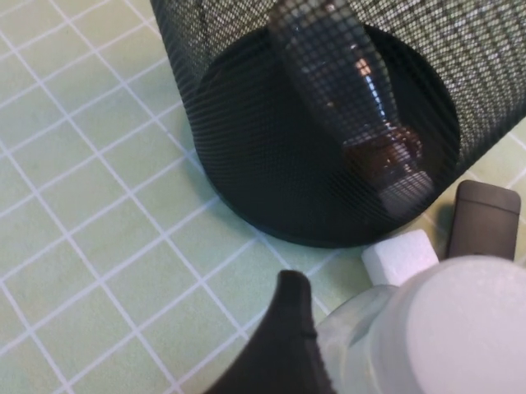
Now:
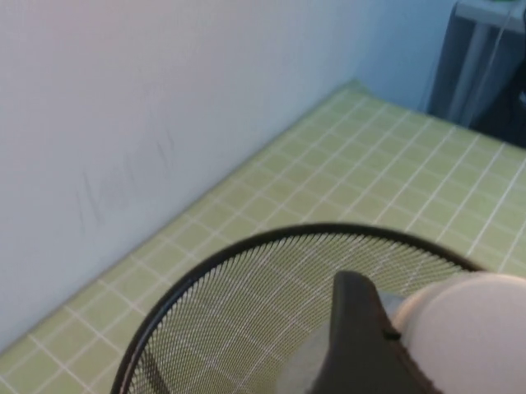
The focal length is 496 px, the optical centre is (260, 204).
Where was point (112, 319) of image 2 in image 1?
out of view
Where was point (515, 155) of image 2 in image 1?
out of view
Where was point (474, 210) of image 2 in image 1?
out of view
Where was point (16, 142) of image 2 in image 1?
out of view
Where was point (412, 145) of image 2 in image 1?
out of view
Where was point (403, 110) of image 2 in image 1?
out of view
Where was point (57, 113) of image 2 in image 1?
out of view
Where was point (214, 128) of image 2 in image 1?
out of view
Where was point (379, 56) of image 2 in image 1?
out of view
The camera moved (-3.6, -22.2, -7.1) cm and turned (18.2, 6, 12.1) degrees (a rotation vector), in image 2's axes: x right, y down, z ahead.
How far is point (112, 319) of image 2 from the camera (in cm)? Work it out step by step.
Match in image 1: out of view, so can't triangulate
Depth by eye ≈ 57.9 cm
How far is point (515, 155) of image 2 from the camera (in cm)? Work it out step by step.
Match in image 1: out of view, so can't triangulate
Depth by eye ≈ 75.6 cm
